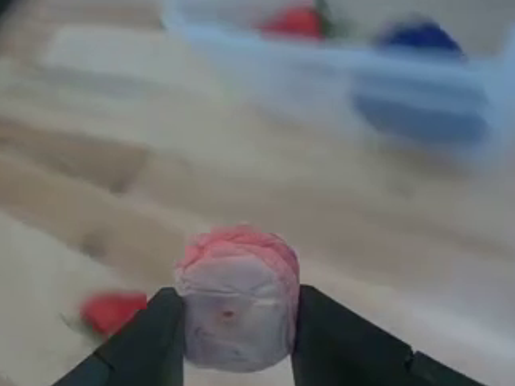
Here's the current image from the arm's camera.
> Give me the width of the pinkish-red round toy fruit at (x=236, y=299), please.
2.2 cm.
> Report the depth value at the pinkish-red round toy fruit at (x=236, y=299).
10.0 cm.
